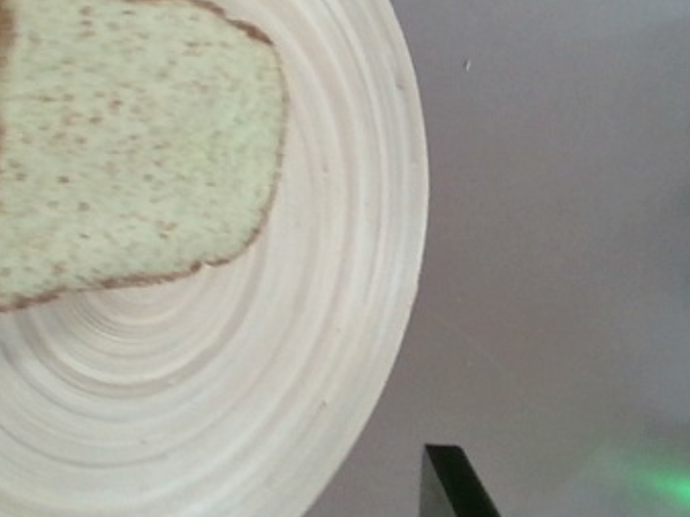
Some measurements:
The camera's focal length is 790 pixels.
viewer distance to point (341, 305) ... 402 mm
range point (341, 305) to point (678, 118) ... 558 mm
point (678, 118) z distance from camera ... 819 mm
farther item, point (254, 240) vs point (605, 274) ... point (605, 274)
